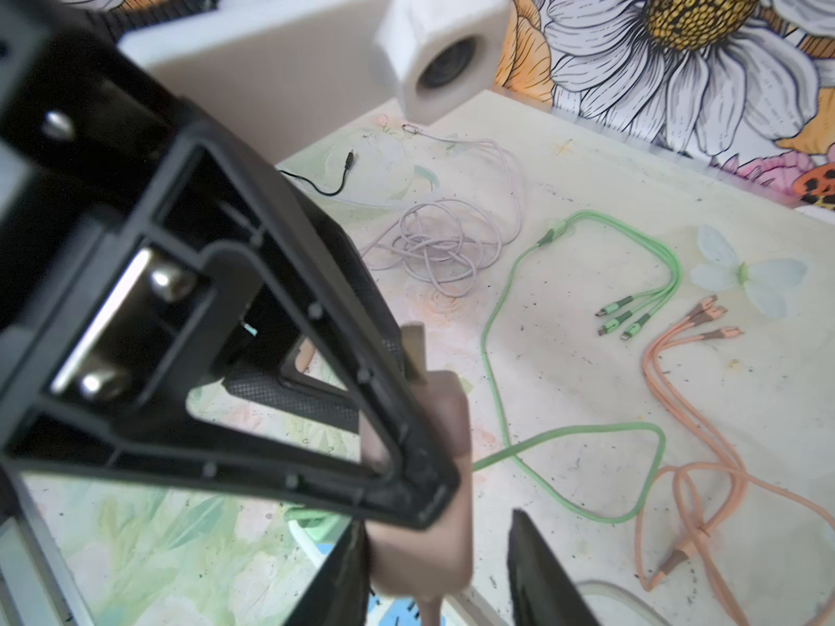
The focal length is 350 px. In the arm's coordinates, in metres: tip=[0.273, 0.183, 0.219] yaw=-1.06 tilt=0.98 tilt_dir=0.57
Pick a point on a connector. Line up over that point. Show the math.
Connector: pixel (612, 307)
Going straight down, the gripper lands at: (443, 527)
Gap right in the image ≈ 0.151 m
Gap up in the image ≈ 0.186 m
Image right, in the arm's axes = (cos(yaw), sin(yaw)) = (cos(-1.06), sin(-1.06)) = (0.489, -0.872)
Image up, in the arm's axes = (-sin(yaw), cos(yaw)) = (0.872, 0.489)
Move = gap right × image right + gap up × image up = 0.151 × (0.489, -0.872) + 0.186 × (0.872, 0.489) = (0.236, -0.041) m
Goal = tip + move = (0.273, 0.183) + (0.236, -0.041) = (0.509, 0.142) m
Length of the move = √(0.236² + (-0.041)²) = 0.240 m
Lined up to begin with (within 0.02 m)? 0.240 ≥ 0.02, so no
